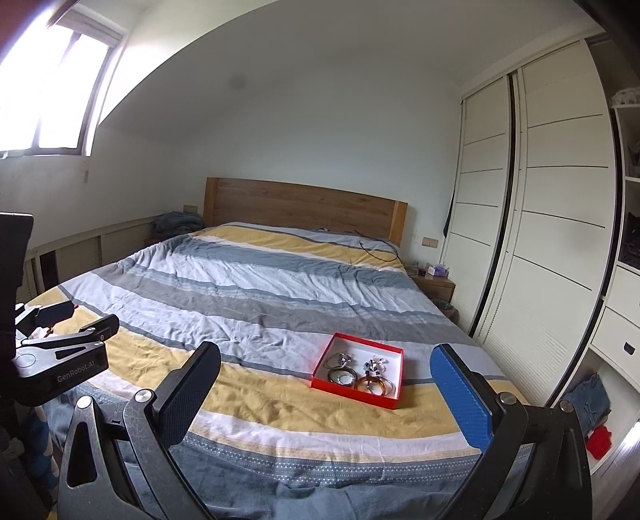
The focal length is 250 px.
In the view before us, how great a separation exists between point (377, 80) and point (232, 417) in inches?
104.61

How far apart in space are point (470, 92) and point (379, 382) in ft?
8.675

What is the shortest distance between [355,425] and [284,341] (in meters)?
0.331

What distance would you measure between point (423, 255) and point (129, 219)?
8.878 ft

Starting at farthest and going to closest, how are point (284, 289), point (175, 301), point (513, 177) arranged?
1. point (513, 177)
2. point (284, 289)
3. point (175, 301)

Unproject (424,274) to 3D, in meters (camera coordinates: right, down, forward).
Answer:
(0.861, 0.011, 2.036)

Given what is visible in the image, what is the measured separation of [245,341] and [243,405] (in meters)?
0.238

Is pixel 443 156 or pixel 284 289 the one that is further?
pixel 443 156

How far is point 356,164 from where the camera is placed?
2053 millimetres

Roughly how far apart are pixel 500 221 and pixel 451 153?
100.9 cm

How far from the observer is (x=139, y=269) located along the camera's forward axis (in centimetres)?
93.0

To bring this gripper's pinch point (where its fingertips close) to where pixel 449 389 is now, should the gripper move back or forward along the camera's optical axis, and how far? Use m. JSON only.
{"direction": "back", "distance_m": 0.040}

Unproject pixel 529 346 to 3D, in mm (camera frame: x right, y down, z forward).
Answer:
(1152, 416, 999)

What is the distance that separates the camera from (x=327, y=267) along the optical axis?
1490 mm

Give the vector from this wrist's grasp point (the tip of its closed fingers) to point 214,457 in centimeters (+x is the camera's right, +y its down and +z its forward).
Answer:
(-18.5, 26.8, 16.1)

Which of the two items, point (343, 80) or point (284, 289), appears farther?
point (343, 80)

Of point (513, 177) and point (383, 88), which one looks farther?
point (383, 88)

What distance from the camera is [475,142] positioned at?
1700 millimetres

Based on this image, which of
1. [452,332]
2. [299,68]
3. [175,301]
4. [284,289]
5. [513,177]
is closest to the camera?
[175,301]

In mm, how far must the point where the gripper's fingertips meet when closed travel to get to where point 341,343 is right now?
594

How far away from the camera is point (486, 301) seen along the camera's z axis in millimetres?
1535

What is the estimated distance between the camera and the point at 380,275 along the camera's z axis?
4.967ft

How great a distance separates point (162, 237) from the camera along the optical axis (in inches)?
73.07

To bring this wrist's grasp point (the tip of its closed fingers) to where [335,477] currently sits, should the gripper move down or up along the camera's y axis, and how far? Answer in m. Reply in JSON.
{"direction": "down", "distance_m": 0.298}

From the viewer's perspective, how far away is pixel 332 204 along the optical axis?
6.865 ft

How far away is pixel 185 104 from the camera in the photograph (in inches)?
68.65

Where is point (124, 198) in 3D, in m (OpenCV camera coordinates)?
(-1.604, -0.591, 1.407)
